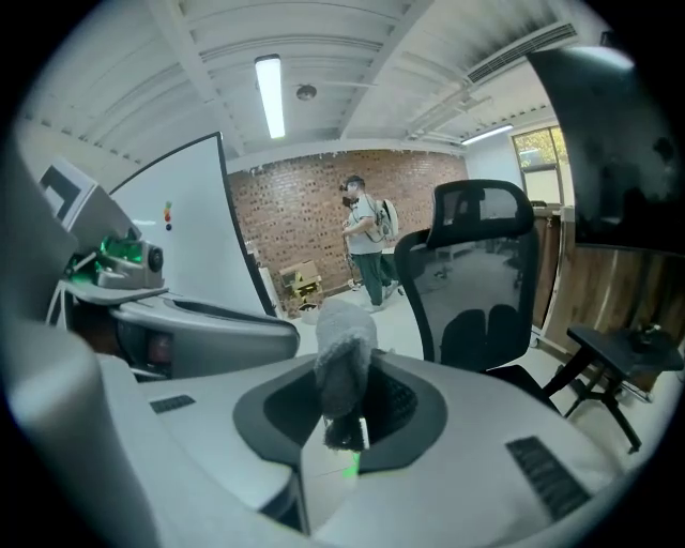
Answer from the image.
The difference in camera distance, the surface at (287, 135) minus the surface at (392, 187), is -0.7 m.
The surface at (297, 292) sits 2.4 m from the camera.
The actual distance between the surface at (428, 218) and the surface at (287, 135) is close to 3.3 m.
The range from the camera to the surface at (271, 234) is 2.4 m.
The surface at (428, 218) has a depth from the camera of 3.2 m.
